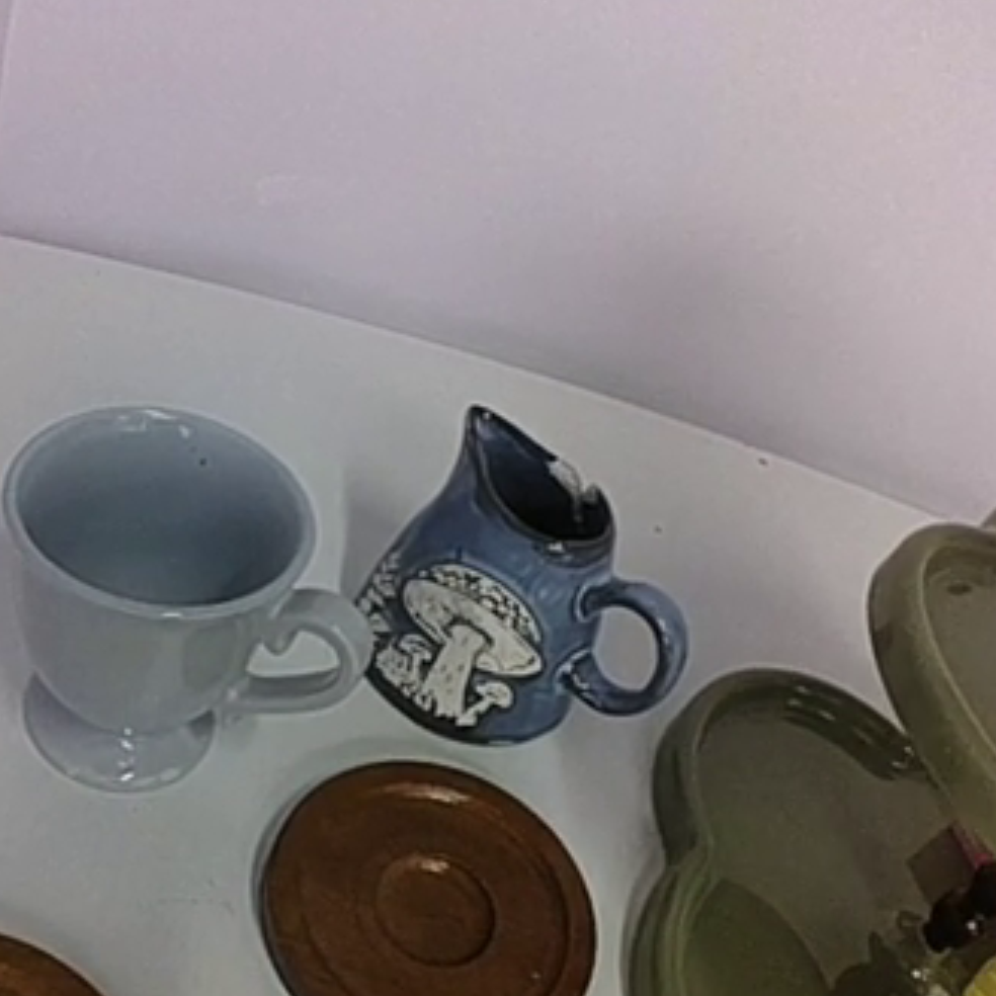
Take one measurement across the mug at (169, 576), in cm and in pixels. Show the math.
Real size ≈ 8.9 cm
Endpoints: (27, 643), (311, 511)
Apparent size = √((311 − 27)² + (643 − 511)²) = 313 px
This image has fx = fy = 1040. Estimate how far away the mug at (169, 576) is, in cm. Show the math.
Depth = focal length × real size ÷ apparent size = 1040 × 8.9 ÷ 313 = 29.6 cm
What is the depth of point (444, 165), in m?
0.522
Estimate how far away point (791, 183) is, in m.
0.514
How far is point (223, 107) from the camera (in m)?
0.500
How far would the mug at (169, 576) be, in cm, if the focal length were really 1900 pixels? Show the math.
Depth = focal length × real size ÷ apparent size = 1900 × 8.9 ÷ 313 = 54.0 cm
